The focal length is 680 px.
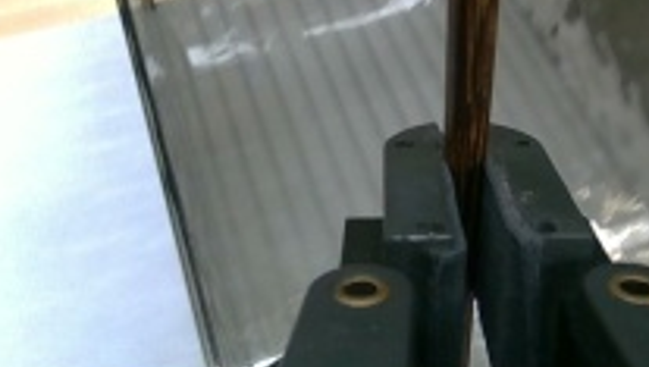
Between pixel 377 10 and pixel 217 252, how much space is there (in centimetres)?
12.1

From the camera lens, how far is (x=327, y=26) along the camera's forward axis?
11.12 inches

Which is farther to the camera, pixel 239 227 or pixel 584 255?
pixel 239 227

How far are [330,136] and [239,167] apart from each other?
3.6 cm

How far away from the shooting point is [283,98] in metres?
0.268

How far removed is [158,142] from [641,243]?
0.546 feet

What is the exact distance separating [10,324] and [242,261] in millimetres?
76

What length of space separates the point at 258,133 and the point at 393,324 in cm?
20.0

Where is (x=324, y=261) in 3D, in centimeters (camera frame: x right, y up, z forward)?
(0.1, -2.6, 23.7)

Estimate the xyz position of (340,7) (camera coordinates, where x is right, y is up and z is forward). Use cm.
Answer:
(0.7, 7.5, 28.6)

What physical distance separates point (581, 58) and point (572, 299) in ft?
0.649

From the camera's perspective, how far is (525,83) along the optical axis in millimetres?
264

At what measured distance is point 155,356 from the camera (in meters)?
0.230

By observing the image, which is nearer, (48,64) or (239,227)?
(239,227)

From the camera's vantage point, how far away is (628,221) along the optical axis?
0.775 feet

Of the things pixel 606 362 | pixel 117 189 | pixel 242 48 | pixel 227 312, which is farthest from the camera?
pixel 242 48

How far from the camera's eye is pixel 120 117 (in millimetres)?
269

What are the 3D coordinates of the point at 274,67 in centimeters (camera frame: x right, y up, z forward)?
(-1.9, 4.7, 27.5)

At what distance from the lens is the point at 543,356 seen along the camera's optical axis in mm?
77

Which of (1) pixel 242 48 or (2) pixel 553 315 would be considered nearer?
(2) pixel 553 315

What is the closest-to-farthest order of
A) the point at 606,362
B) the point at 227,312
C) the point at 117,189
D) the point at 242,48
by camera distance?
1. the point at 606,362
2. the point at 227,312
3. the point at 117,189
4. the point at 242,48

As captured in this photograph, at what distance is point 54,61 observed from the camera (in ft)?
0.927

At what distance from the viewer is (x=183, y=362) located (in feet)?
0.749
